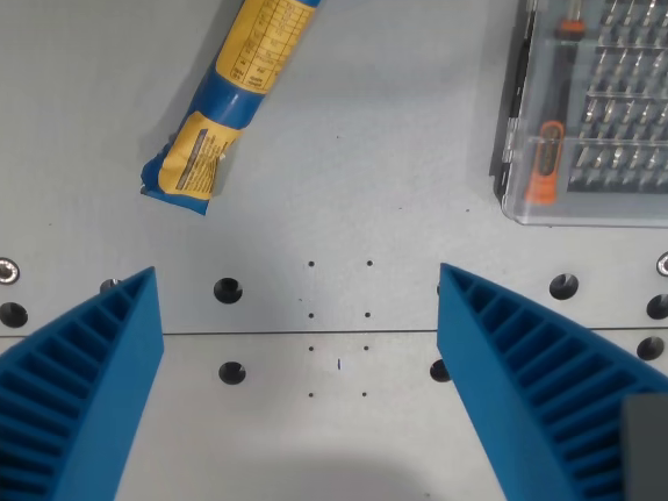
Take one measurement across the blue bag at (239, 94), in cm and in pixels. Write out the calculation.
True size ≈ 3.1 cm
Opposite edges: (205, 76), (259, 105)
Size in pixels = √((259 − 205)² + (105 − 76)²) = 61 px
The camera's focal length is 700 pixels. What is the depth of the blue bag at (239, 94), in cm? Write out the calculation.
Distance = focal length × true size / size in pixels = 700 × 3.1 / 61 = 35.6 cm
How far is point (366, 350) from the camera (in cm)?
46.7
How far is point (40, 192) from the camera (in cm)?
41.3
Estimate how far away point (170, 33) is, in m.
0.376
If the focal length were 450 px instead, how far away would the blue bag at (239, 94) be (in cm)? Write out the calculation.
Distance = focal length × true size / size in pixels = 450 × 3.1 / 61 = 22.9 cm
